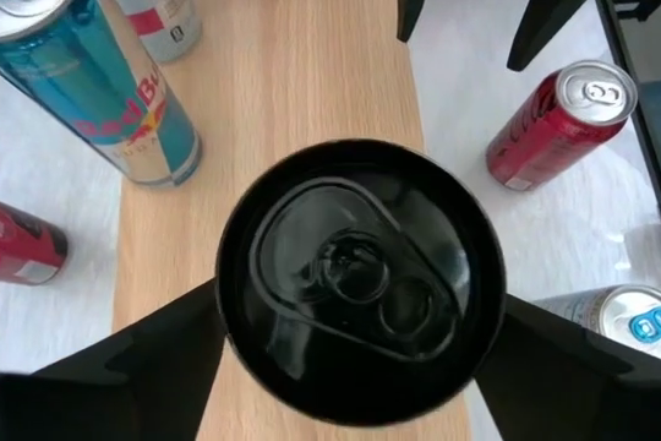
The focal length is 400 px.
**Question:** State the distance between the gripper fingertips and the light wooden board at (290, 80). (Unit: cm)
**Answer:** 19.3 cm from the fingertips.

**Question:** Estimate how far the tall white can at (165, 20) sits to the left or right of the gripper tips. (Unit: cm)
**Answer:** Probably 9.4 cm left.

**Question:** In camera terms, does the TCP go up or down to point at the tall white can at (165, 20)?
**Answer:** It's up.

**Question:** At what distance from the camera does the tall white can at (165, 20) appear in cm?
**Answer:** The camera is 24.3 cm from the tall white can at (165, 20).

